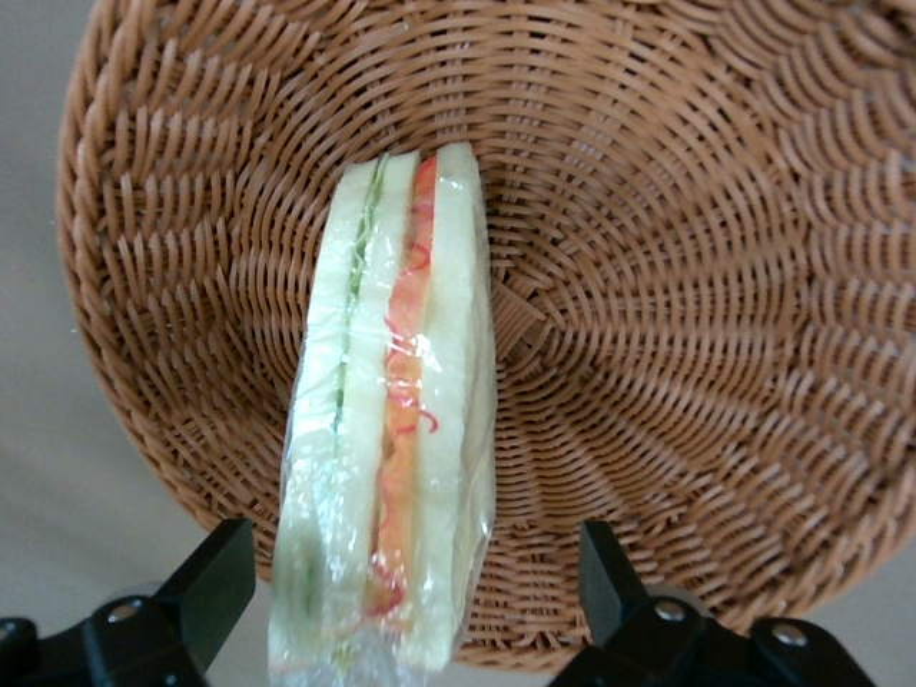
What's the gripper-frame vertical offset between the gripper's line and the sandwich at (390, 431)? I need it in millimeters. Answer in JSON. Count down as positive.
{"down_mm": -34}

